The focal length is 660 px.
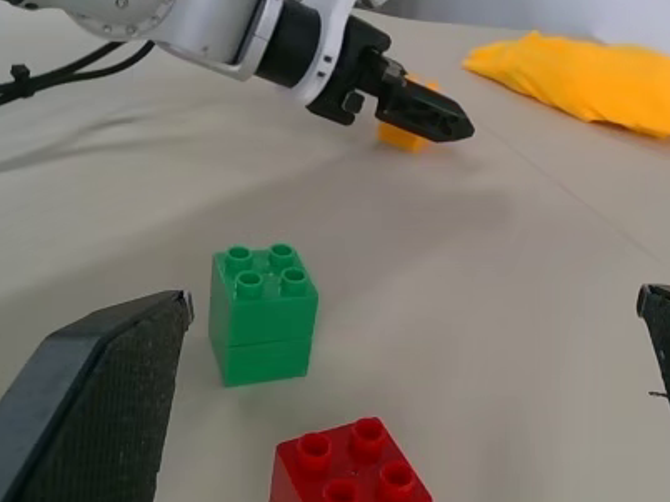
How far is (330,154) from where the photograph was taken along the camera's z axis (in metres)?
0.427

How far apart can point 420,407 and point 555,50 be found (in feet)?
1.554

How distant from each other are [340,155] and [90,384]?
1.199ft

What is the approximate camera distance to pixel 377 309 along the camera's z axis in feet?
0.966

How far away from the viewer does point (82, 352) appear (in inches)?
2.95

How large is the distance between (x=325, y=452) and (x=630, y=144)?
1.583ft

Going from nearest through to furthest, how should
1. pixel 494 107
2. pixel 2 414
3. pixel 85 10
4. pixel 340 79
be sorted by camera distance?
pixel 2 414
pixel 85 10
pixel 340 79
pixel 494 107

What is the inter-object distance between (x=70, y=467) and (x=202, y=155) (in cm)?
34.3

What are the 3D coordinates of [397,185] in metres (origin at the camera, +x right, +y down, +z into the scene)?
(0.039, -0.040, 0.404)

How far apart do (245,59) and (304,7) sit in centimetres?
4.9

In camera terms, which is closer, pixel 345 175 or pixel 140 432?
pixel 140 432

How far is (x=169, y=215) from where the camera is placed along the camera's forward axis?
1.101 ft

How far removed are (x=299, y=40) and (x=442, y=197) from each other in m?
0.124

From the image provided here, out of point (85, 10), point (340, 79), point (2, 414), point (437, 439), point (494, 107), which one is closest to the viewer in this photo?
point (2, 414)

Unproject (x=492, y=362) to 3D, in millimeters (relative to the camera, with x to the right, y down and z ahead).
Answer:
(67, 47, 274)

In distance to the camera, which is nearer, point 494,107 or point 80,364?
point 80,364

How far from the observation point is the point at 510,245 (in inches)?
14.26

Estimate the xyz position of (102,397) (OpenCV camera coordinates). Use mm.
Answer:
(-25, 16, 73)

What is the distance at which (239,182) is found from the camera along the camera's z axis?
1.233 ft

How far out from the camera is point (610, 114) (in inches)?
22.67

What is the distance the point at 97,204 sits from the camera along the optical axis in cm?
33.6

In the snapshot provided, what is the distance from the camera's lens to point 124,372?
0.260 feet
